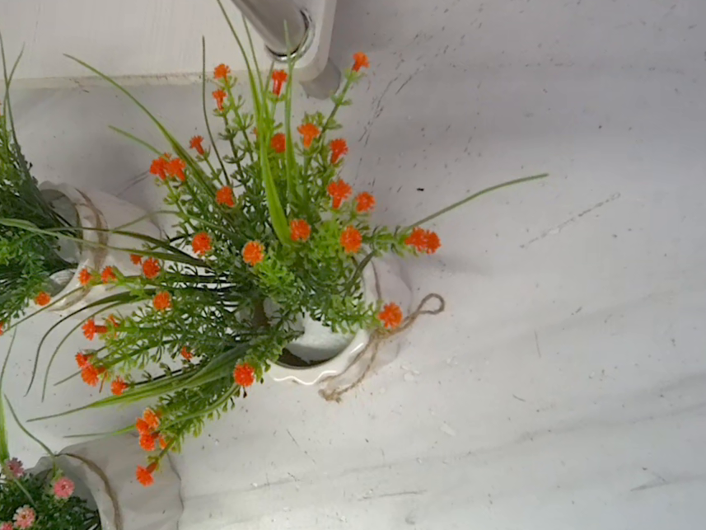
1. I need to know which is nearer the camera, the surface at 273,246 or the surface at 413,518.
the surface at 273,246
2. Give me the depth of the surface at 555,358. In meters, please.
about 0.34 meters
3. I'd like the distance from the camera to the surface at 73,466. In meters, please.
about 0.32 meters
4. Report the point-to-point distance between the surface at 273,246 and the surface at 413,518. In meters, please.
about 0.21 meters
5. Tell me how far into the scene the surface at 502,140 sits, measured from the camera. In meters, please.
about 0.36 meters
